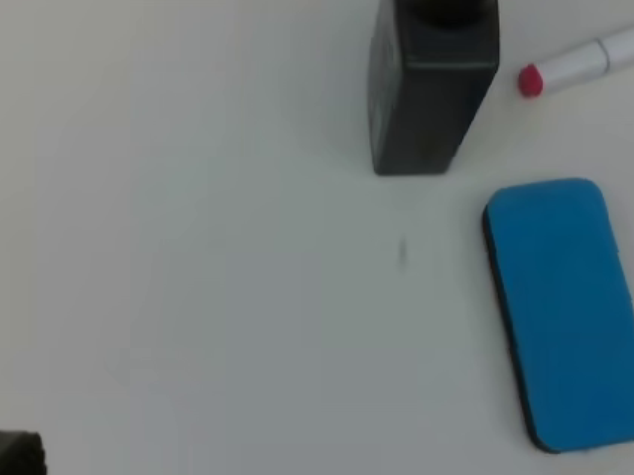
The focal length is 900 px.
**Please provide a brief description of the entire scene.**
A pale, mostly empty surface fills the view, with a blue rounded rectangular object at the right and a white marker-like object with a red tip at the upper right. A black, block-like shape extends in from the top edge, and a small part of another dark shape is visible in the lower left corner.

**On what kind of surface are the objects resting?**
A plain, whitish-grey surface.

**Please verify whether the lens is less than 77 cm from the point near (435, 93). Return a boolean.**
true

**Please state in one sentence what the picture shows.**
The picture shows a blue rounded rectangular object with a dark underside, a white marker-like object with a red tip, and part of a black object on a pale surface.

